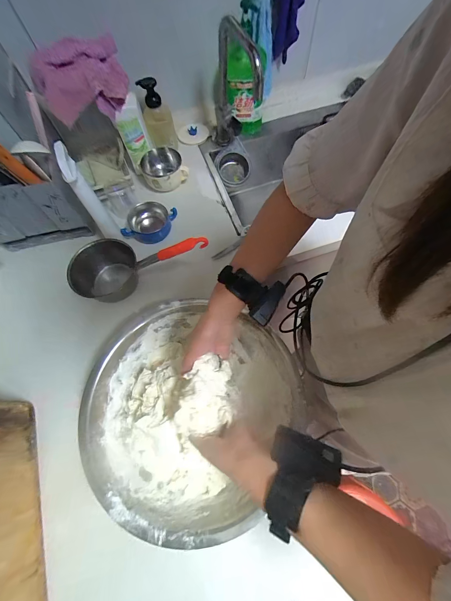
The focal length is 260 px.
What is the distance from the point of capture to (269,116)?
3.090 feet

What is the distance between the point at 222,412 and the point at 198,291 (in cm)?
39.0

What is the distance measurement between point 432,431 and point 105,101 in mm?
836

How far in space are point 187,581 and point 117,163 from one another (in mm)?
989

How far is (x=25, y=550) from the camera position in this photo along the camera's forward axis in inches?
16.85

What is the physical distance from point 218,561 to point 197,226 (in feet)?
2.464

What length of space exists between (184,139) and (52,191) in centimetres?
48.7

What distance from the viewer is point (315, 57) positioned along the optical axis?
88.0cm

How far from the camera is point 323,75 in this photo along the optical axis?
93.2 centimetres

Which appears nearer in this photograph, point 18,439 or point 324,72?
point 18,439

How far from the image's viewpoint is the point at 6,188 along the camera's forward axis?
0.576 meters

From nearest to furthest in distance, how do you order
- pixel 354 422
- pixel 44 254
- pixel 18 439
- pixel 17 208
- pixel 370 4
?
pixel 354 422
pixel 18 439
pixel 17 208
pixel 44 254
pixel 370 4

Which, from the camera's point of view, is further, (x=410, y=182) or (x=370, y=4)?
(x=370, y=4)

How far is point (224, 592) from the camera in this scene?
0.430 metres

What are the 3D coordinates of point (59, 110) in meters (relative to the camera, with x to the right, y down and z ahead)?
(-0.402, -0.459, 0.619)

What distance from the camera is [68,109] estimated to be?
2.014 feet

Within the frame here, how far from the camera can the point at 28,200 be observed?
2.004 feet

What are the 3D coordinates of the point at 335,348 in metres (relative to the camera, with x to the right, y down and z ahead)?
(0.155, 0.068, 0.363)

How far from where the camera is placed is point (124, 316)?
66.9 cm

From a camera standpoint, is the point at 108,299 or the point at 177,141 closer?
the point at 108,299

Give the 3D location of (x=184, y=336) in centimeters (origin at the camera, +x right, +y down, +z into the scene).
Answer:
(-9.3, 8.2, 58.6)

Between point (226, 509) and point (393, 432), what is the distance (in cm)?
31.1

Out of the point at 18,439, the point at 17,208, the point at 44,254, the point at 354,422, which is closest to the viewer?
the point at 354,422
